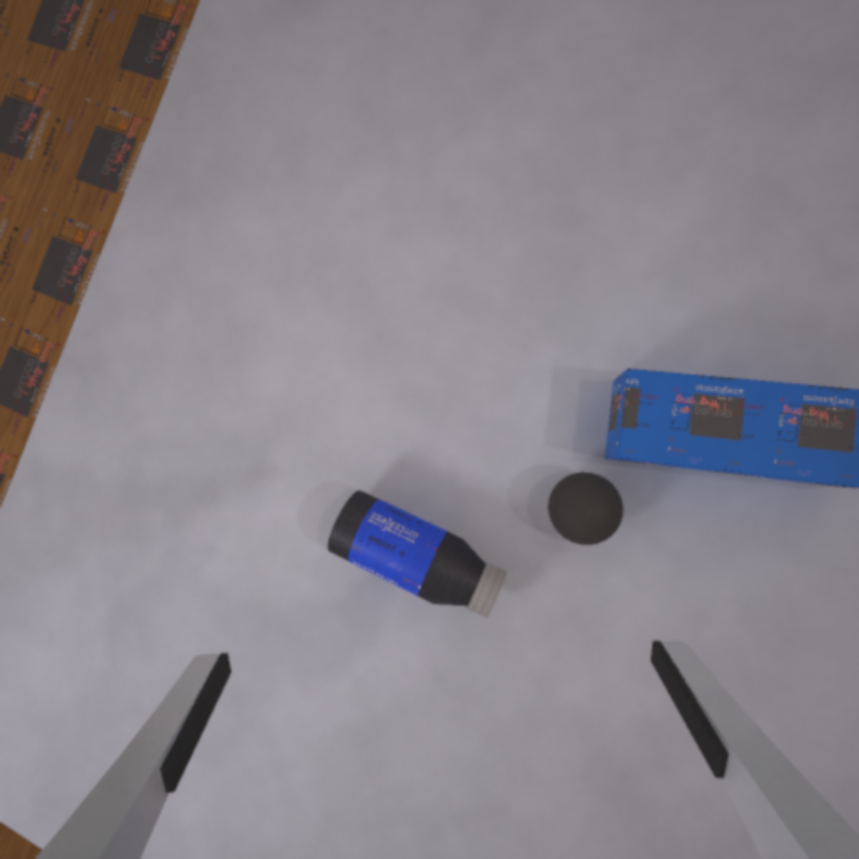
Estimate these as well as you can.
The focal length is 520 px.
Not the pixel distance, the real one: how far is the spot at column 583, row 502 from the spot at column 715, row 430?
78 mm
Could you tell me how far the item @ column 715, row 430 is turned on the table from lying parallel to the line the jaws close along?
9 deg
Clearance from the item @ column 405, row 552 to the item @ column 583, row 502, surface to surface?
39 mm
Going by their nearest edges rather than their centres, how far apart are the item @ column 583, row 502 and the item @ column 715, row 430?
11 mm
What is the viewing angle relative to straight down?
10 deg
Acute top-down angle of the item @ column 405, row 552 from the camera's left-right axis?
24 deg
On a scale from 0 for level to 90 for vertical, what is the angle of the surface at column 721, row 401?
0 deg
